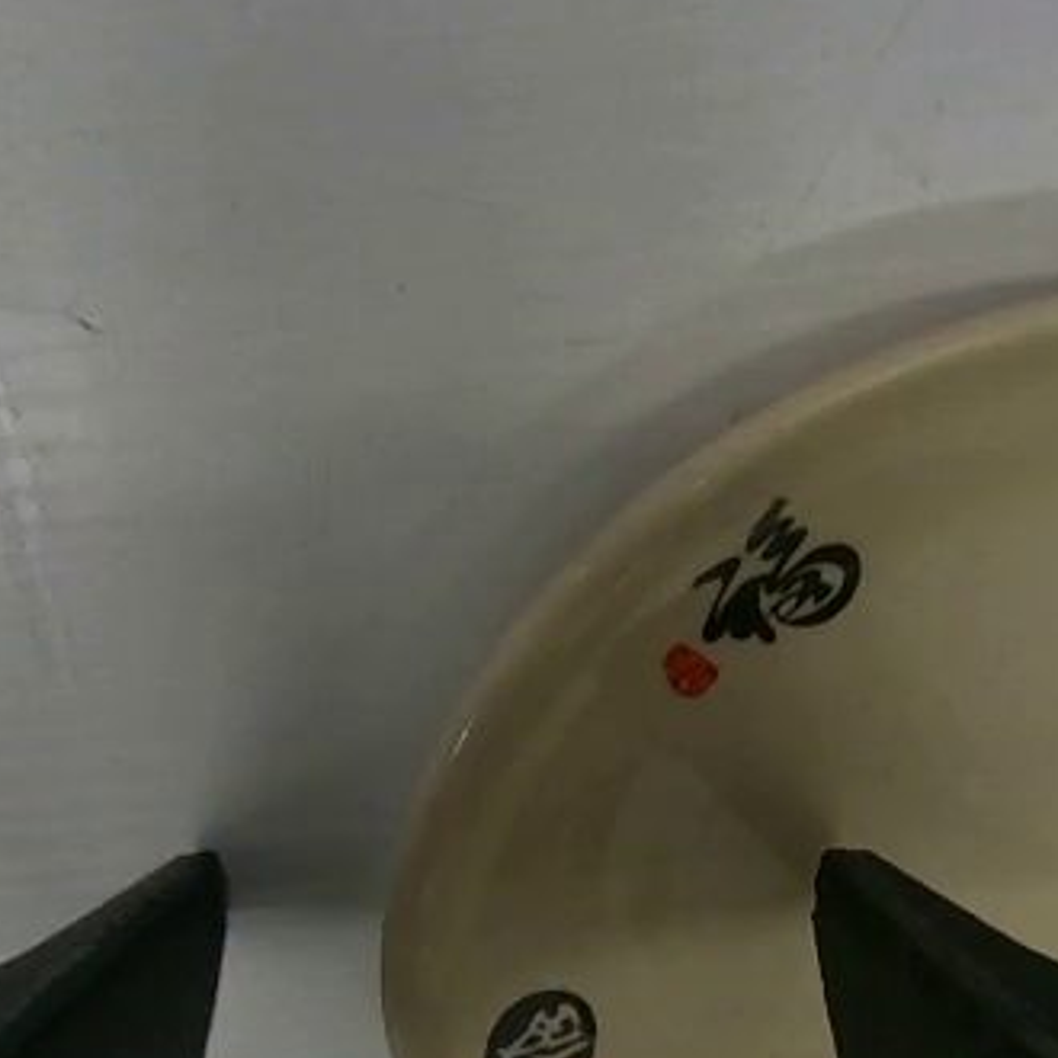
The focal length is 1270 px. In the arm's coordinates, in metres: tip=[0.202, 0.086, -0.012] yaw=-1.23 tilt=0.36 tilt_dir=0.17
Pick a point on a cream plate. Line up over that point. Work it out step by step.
Cream plate: at (995, 787)
Going straight down, the gripper lands at: (511, 895)
Offset right in the image ≈ 0.057 m
Offset up in the image ≈ 0.011 m
Image right, in the arm's axes = (cos(yaw), sin(yaw)) = (cos(-1.23), sin(-1.23)) = (0.334, -0.942)
Image up, in the arm's axes = (-sin(yaw), cos(yaw)) = (0.942, 0.334)
Move = offset right * image right + offset up * image up = 0.057 * (0.334, -0.942) + 0.011 * (0.942, 0.334) = (0.029, -0.050) m
New position = tip + move = (0.202, 0.086) + (0.029, -0.050) = (0.231, 0.036) m
Length of the move = sqrt(0.029^2 + (-0.050)^2) = 0.058 m
Lined up before moving (within 0.02 m)? 0.058 >= 0.02, so no
